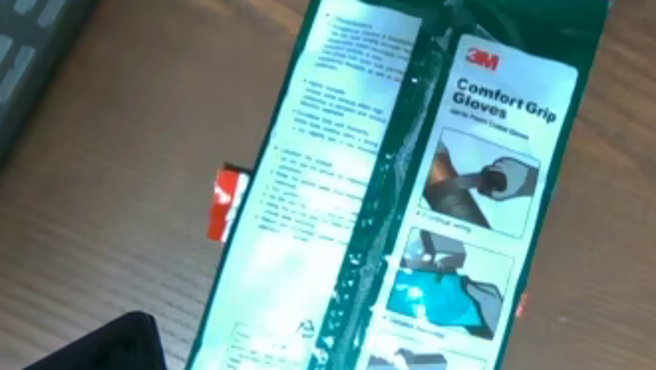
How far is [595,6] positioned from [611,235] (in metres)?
0.116

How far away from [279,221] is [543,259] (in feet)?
0.428

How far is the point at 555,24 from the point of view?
11.60 inches

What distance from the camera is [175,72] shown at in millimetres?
331

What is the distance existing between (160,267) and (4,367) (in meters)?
0.079

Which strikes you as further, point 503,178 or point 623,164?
point 623,164

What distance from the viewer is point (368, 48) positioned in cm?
30.3

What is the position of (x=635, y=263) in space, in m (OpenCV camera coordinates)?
(0.155, 0.041, 0.311)

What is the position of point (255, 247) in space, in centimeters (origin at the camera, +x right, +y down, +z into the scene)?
(-3.1, 2.8, 30.6)

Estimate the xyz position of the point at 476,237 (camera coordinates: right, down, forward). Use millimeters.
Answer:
(68, 24, 292)

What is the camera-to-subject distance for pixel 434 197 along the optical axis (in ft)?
0.965

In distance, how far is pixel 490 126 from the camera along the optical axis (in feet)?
0.962

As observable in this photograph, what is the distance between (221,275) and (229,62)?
4.04 inches

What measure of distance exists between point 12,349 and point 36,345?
10mm

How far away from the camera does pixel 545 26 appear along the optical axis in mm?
295

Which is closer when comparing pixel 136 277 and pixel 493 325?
pixel 493 325

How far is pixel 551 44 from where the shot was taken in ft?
0.964

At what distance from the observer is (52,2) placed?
0.973 ft

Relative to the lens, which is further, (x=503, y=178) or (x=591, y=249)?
(x=591, y=249)

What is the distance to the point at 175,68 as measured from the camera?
0.331 meters

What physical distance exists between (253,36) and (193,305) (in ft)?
0.433
